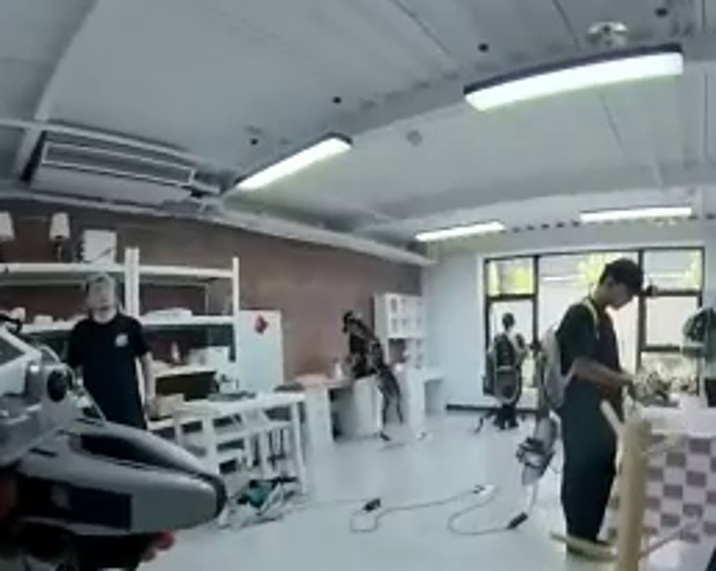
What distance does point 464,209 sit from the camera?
460.0 cm

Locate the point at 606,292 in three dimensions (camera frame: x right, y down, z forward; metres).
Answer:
(1.075, -0.021, 1.680)

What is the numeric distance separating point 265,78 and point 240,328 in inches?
85.13

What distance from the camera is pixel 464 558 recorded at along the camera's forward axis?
1.812 meters

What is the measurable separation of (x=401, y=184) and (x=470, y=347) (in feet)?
7.010

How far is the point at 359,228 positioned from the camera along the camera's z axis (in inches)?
220.63

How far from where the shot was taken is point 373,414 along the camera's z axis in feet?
17.115

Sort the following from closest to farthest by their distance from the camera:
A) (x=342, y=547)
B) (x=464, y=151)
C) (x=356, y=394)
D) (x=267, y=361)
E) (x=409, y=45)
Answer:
1. (x=342, y=547)
2. (x=409, y=45)
3. (x=464, y=151)
4. (x=267, y=361)
5. (x=356, y=394)

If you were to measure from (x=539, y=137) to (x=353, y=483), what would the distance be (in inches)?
126.86

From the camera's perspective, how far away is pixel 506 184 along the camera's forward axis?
4.303 metres

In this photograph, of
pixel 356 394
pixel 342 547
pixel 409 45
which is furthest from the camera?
pixel 356 394

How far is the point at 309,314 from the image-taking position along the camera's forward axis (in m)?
5.353

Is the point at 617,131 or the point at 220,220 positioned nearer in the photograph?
the point at 617,131

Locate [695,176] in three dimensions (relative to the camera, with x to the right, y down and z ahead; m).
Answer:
(2.824, -1.221, 3.056)

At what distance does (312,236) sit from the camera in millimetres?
5210

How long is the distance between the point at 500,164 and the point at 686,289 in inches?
97.97

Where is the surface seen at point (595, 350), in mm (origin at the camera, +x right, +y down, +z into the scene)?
(994, 242, 1600)

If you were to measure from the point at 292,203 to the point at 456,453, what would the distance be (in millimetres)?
3307

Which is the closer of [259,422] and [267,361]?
[259,422]

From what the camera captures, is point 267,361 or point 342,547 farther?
point 267,361

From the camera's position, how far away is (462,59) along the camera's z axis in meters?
2.600

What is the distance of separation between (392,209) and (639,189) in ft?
9.027

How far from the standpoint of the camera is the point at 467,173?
166.43 inches
